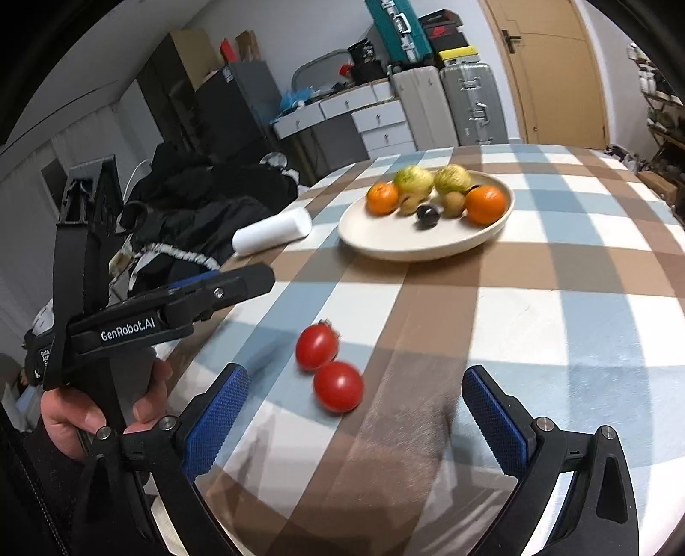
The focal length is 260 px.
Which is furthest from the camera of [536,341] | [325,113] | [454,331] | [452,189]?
[325,113]

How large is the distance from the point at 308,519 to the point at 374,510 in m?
0.038

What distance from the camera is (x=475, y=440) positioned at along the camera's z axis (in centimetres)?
11.4

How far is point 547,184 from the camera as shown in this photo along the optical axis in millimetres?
275

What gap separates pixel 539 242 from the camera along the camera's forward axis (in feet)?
0.664

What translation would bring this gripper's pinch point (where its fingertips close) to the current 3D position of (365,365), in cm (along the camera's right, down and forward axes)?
(0.6, 1.1, 4.7)

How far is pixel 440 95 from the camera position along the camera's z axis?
133.3 centimetres

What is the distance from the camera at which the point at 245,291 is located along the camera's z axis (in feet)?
0.440

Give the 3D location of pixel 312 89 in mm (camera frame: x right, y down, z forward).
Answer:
(-392, -1927, 1871)

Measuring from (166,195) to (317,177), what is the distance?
2.039 metres

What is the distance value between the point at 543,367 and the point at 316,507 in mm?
156

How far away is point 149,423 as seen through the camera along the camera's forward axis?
0.398ft

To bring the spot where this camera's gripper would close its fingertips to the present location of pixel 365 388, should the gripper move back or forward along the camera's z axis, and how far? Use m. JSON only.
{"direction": "forward", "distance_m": 0.032}

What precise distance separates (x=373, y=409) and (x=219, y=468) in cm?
12.2

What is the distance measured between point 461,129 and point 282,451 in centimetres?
201.6

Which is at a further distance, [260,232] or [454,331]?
[260,232]

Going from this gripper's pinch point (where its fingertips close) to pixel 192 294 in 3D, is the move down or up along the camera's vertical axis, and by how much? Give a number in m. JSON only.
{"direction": "up", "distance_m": 0.037}

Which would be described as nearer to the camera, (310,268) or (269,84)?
(310,268)

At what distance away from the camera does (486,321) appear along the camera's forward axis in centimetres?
16.7

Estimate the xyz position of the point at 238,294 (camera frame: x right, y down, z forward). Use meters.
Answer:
(-0.062, -0.001, 0.130)

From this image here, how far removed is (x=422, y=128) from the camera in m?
1.567

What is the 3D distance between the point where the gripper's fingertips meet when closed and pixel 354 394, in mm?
25

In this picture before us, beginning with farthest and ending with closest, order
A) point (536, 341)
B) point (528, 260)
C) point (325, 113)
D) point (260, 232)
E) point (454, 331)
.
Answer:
1. point (325, 113)
2. point (260, 232)
3. point (528, 260)
4. point (454, 331)
5. point (536, 341)

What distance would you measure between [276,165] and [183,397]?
1150mm

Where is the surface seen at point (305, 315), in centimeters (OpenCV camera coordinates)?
(-4.6, 1.8, 24.0)

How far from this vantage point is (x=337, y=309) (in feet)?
0.756
